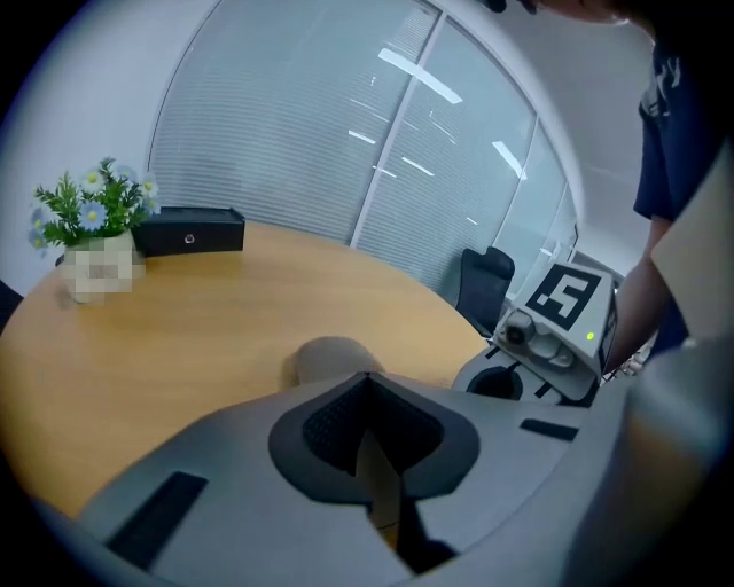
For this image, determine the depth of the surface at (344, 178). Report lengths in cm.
Looks like 69.8 cm.
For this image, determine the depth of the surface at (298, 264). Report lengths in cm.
Looks like 39.6 cm.
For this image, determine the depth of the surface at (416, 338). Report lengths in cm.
Looks like 28.6 cm.
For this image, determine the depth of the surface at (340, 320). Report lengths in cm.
Looks like 26.4 cm.
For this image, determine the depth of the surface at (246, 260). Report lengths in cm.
Looks like 32.6 cm.
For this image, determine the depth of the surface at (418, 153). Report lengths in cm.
Looks like 71.4 cm.
